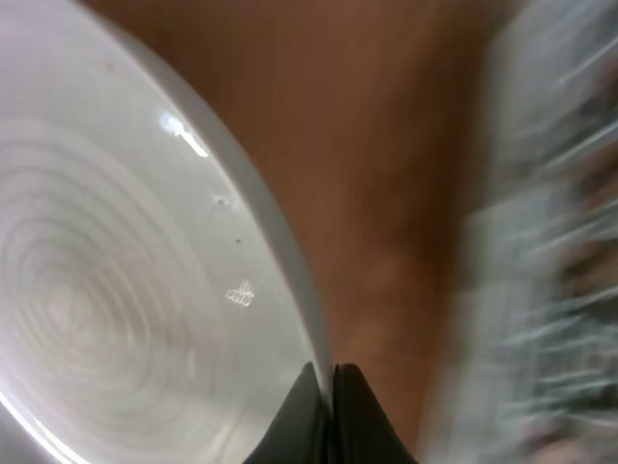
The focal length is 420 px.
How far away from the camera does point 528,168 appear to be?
0.255 m

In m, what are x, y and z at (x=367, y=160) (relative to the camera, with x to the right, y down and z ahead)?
(0.040, -0.048, 0.283)

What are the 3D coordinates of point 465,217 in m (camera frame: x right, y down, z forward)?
(0.102, -0.010, 0.266)

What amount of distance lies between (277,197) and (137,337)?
0.576ft

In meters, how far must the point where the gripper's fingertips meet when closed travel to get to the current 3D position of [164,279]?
0.058

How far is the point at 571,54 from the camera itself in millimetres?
253

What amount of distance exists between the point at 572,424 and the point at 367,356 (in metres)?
0.129

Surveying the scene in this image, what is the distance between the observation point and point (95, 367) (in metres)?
0.140

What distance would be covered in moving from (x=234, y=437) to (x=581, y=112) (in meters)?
0.265

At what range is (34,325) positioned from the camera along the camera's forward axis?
0.141 metres

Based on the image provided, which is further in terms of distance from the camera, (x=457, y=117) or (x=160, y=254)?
(x=457, y=117)

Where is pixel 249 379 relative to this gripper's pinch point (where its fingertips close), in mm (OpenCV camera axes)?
(-22, 7, 26)

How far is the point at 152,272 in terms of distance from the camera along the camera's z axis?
0.123 m

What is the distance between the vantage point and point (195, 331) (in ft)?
0.407

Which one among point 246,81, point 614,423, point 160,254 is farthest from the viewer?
point 246,81

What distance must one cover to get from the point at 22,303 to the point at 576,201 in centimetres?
28.2

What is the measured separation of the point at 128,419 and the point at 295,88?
231 mm

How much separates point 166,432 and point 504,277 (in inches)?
8.31

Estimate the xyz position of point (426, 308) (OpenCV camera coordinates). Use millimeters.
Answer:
(77, 50, 271)

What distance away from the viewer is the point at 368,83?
28.5 cm

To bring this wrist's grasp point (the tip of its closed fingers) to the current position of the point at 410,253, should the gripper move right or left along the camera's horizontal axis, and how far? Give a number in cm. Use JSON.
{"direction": "right", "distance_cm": 6.3}

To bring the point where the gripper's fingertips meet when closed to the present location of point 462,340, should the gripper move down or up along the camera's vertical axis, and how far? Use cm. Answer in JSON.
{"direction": "down", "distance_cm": 3.5}

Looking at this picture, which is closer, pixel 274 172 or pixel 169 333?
pixel 169 333

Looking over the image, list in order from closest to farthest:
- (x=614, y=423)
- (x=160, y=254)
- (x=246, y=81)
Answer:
1. (x=160, y=254)
2. (x=614, y=423)
3. (x=246, y=81)

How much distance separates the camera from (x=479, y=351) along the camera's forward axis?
261mm

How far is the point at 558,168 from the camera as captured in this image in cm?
25.1

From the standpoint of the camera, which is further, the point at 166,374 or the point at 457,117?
the point at 457,117
